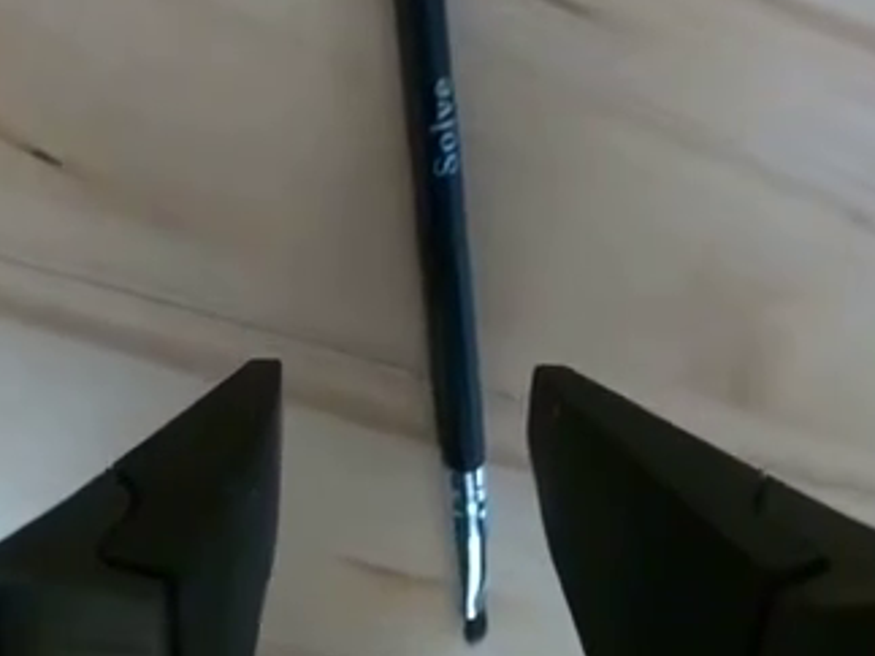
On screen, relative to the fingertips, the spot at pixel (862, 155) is higher.
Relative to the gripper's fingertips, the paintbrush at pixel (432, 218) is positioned 0 centimetres right, 2 centimetres up and 1 centimetre forward.
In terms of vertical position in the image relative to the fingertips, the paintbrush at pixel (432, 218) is further up.
